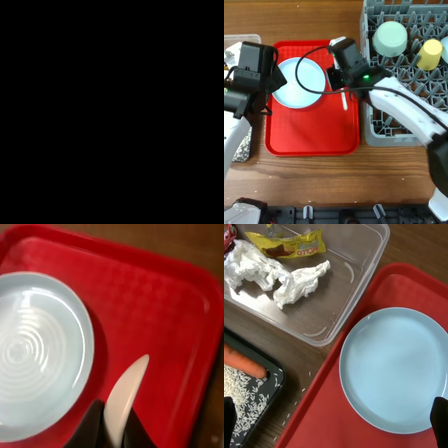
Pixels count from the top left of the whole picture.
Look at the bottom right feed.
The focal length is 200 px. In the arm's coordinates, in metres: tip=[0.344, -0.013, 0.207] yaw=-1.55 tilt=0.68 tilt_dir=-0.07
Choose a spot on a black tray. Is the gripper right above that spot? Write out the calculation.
Black tray: pixel (275, 376)
Where the gripper would land: (323, 390)
Error right in the image ≈ -0.072 m
Error up in the image ≈ 0.018 m
Image right, in the arm's axes = (cos(yaw), sin(yaw)) = (cos(-1.55), sin(-1.55)) = (0.021, -1.000)
Image up, in the arm's axes = (-sin(yaw), cos(yaw)) = (1.000, 0.021)
Move = error right × image right + error up × image up = -0.072 × (0.021, -1.000) + 0.018 × (1.000, 0.021) = (0.016, 0.072) m
New position = tip + move = (0.344, -0.013) + (0.016, 0.072) = (0.360, 0.059) m
Length of the move = √(0.016² + 0.072²) = 0.074 m
Lined up (within 0.02 m)? 0.074 ≥ 0.02, so no
